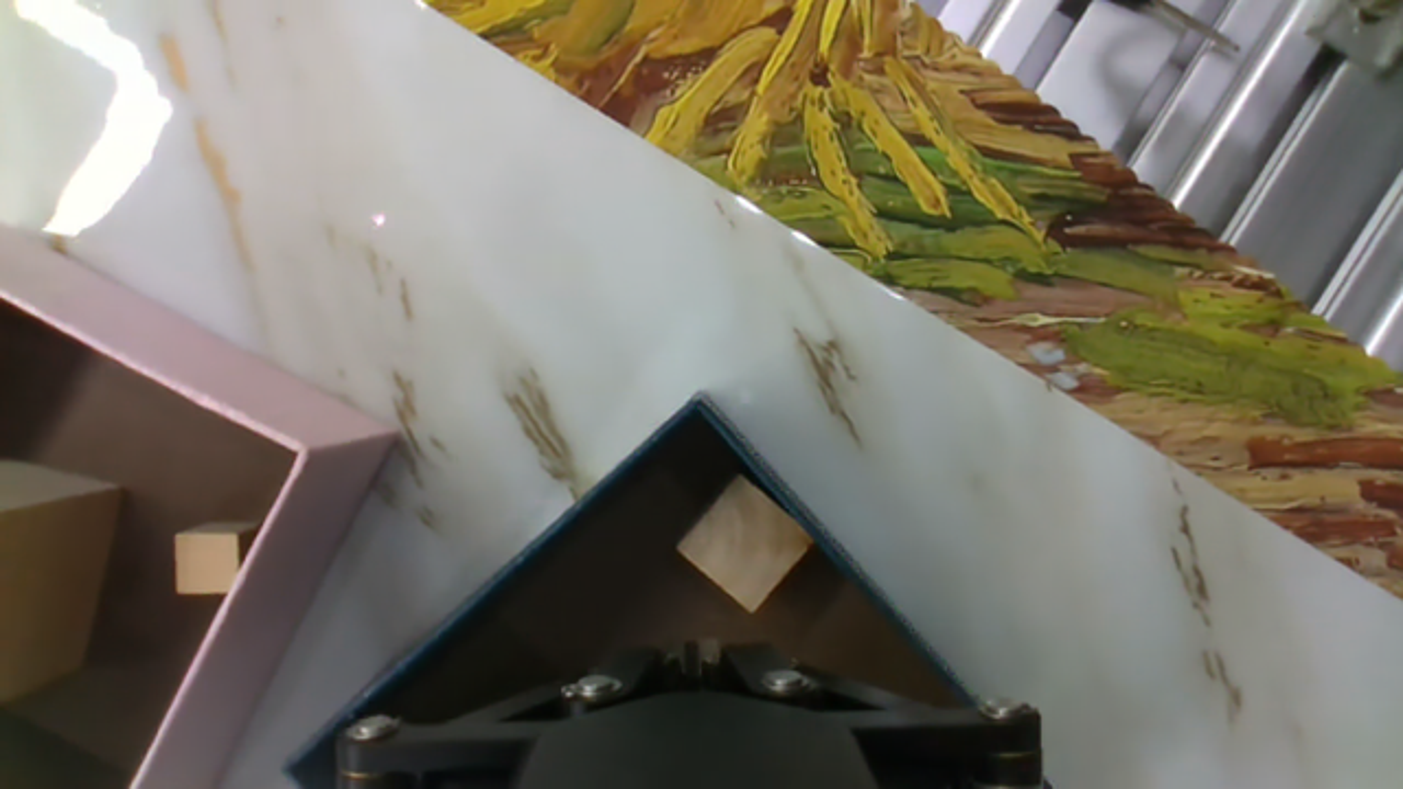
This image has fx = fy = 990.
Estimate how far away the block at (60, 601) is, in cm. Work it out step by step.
Real span: about 6.4 cm
Edge pixels: (60, 472), (60, 676)
Span in pixels = 676 - 472 = 204 px
Depth = focal length * real span / span in pixels = 990 * 6.4 / 204 = 31.1 cm
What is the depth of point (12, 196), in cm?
32.6
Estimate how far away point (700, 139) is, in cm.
32.5
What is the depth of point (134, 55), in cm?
32.3
